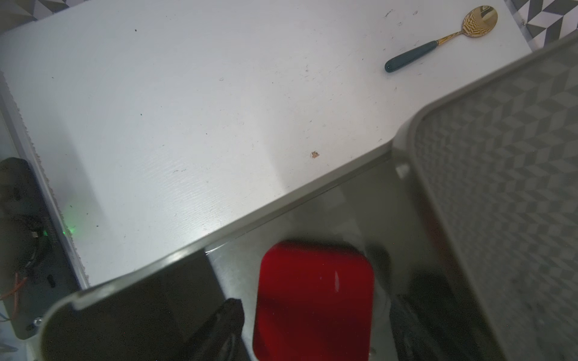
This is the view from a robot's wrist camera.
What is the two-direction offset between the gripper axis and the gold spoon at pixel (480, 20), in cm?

right 25.4, then up 16.3

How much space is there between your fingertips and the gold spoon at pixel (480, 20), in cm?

43.5

